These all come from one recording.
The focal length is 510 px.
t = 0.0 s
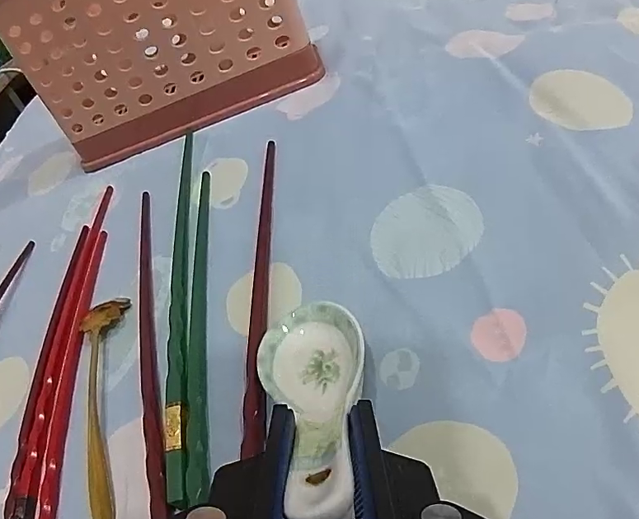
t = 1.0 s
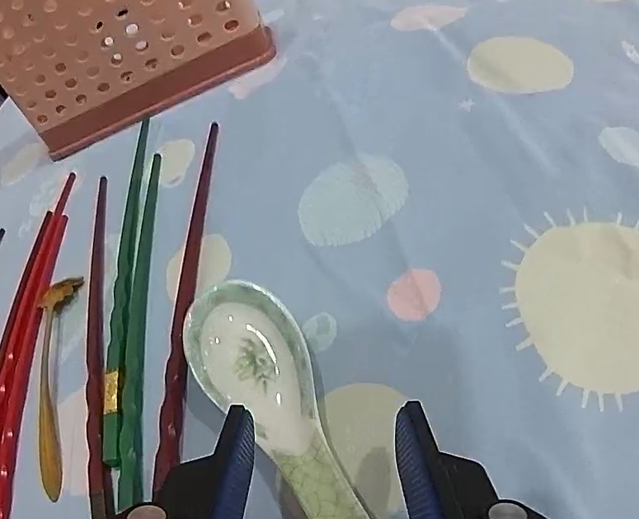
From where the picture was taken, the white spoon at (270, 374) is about 15.2cm away.
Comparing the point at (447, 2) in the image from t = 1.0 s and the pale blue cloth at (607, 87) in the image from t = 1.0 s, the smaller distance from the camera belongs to the pale blue cloth at (607, 87) in the image from t = 1.0 s.
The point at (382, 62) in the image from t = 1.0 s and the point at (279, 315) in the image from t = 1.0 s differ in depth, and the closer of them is the point at (279, 315) in the image from t = 1.0 s.
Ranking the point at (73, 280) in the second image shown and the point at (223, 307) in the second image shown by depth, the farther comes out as the point at (73, 280) in the second image shown.
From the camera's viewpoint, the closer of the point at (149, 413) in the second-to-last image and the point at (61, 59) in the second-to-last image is the point at (149, 413) in the second-to-last image.
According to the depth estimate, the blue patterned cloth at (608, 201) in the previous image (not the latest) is 17.8cm from the camera.
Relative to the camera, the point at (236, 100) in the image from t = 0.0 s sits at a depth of 31.5cm.
